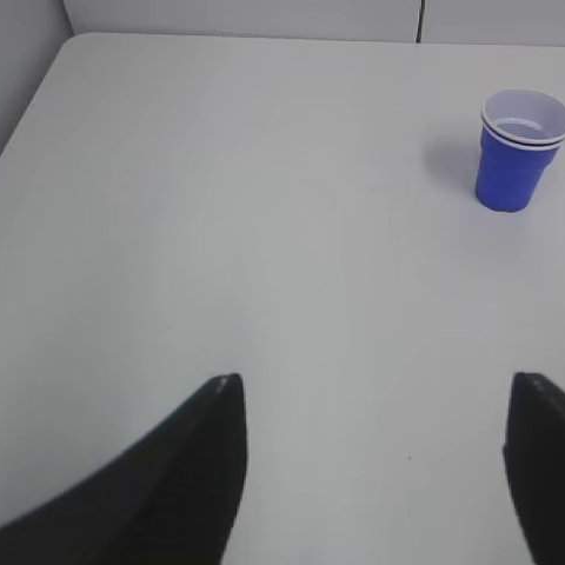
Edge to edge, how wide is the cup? 6.0 centimetres
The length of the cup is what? 10.3 centimetres
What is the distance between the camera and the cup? 50.7 centimetres
